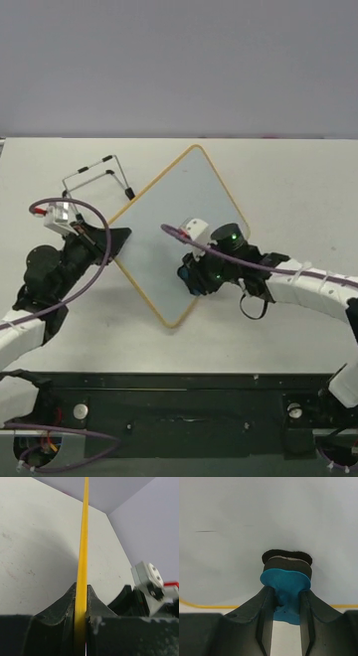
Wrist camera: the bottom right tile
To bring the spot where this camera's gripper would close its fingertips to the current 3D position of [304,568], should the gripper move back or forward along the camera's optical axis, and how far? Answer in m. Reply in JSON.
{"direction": "back", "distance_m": 0.032}

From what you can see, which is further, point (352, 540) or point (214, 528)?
point (214, 528)

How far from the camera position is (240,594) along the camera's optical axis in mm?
217

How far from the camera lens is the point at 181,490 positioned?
0.233 metres

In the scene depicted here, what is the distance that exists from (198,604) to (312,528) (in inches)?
7.14

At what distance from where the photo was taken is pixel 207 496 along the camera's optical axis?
0.224 meters

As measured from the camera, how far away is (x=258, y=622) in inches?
2.85

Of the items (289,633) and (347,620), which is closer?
(347,620)

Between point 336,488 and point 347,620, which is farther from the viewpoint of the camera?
point 336,488

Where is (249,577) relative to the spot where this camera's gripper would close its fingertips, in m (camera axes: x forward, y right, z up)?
(0.065, -0.041, 0.004)

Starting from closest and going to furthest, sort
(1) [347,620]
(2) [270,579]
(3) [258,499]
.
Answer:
(1) [347,620]
(2) [270,579]
(3) [258,499]

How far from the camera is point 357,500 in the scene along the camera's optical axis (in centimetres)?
17.9

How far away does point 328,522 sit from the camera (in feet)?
0.615

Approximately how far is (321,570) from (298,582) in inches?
3.50

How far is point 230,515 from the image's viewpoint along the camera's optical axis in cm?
21.7

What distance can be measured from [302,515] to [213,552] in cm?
12.5

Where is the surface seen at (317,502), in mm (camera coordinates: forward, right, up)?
(190, 60, 78)

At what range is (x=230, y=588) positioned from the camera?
0.722ft

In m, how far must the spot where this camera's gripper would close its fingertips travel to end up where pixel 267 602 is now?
0.051

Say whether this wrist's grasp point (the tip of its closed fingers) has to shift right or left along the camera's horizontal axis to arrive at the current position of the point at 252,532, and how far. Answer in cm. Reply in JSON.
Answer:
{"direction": "left", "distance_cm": 3.7}

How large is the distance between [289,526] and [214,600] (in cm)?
13.9

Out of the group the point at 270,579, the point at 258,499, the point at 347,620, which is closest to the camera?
the point at 347,620

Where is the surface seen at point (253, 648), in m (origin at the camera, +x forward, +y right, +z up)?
(0.062, -0.005, -0.031)

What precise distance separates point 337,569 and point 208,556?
168mm

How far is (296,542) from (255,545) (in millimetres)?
53

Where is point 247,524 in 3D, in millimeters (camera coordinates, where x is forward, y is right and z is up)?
(212, -26, 53)

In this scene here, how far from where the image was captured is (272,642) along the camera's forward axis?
20.9 centimetres
